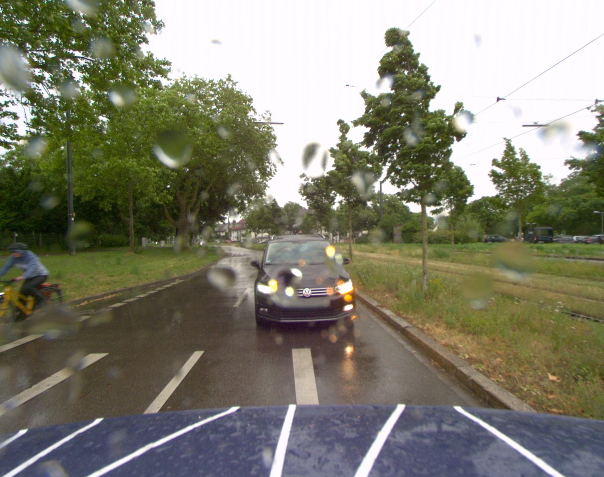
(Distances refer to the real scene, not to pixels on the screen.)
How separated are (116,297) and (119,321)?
3.08m

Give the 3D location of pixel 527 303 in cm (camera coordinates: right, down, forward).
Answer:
(524, 152, 766)

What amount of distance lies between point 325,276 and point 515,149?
16.9 m

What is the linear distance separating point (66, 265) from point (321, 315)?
14.2 metres

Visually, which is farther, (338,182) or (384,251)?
(384,251)

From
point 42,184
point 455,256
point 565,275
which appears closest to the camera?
point 565,275

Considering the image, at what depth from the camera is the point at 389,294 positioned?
317 inches

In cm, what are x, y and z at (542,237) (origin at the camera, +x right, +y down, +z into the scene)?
(2947, -15, 4054)

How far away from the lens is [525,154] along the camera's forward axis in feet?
54.8

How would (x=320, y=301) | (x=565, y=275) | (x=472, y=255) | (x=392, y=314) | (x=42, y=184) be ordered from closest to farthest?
(x=320, y=301) → (x=392, y=314) → (x=565, y=275) → (x=472, y=255) → (x=42, y=184)

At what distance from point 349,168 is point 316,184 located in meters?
6.98

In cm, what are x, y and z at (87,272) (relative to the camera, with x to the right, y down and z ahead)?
(-862, 136, 1259)

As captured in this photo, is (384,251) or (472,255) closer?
(472,255)

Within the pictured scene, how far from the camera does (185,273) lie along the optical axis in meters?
15.1

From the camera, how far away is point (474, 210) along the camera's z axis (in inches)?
2146

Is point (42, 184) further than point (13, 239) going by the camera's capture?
Yes

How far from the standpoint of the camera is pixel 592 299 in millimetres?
7889

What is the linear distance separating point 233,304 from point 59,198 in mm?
24238

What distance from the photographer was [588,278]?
11.5 m

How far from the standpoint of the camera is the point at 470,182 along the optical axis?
23315mm

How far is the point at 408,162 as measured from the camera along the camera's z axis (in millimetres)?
7272

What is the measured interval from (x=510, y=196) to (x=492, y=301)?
13.3 metres

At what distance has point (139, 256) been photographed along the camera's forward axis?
2070 centimetres
